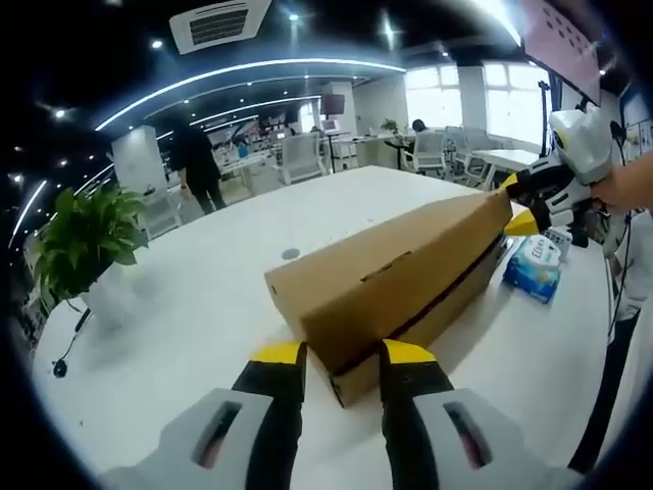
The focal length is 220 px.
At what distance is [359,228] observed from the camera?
507 millimetres

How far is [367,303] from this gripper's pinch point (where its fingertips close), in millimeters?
31

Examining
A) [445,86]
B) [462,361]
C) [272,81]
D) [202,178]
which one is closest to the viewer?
[462,361]

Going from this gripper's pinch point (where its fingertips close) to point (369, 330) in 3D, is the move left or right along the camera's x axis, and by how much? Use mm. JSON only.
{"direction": "right", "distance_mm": 19}

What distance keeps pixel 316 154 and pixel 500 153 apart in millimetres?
2138

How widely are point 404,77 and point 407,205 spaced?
18.033 feet

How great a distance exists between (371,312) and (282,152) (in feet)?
7.665

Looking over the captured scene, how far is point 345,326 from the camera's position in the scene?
0.349 feet

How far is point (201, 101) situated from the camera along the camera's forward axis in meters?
3.483

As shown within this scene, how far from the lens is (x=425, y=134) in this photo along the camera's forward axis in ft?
8.164

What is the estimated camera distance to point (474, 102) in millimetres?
2970

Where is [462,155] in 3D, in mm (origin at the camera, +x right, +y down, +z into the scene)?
(2058, -1548, 2931)

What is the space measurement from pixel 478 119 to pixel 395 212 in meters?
4.462

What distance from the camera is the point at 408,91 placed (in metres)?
4.066

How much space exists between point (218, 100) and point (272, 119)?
9.753 ft

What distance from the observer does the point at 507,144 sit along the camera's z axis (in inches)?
108.50

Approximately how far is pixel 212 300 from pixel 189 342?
99mm

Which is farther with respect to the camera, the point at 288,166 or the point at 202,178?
the point at 288,166

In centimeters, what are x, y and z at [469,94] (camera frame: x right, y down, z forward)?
(268.0, -316.3, 295.6)

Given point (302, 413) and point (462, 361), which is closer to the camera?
point (302, 413)

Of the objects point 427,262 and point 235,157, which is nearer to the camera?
point 427,262

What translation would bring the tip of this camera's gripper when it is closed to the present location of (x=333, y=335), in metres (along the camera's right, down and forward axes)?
(-0.001, -0.006, -0.020)

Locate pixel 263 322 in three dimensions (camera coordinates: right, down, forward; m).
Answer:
(-0.112, 0.109, 0.293)

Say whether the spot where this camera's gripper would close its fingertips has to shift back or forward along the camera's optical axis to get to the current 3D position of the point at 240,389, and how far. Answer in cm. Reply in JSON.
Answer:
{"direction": "back", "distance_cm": 6.2}

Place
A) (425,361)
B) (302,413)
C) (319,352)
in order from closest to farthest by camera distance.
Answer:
(425,361)
(319,352)
(302,413)

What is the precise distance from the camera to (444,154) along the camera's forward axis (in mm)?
2791

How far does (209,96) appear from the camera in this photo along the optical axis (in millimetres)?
3437
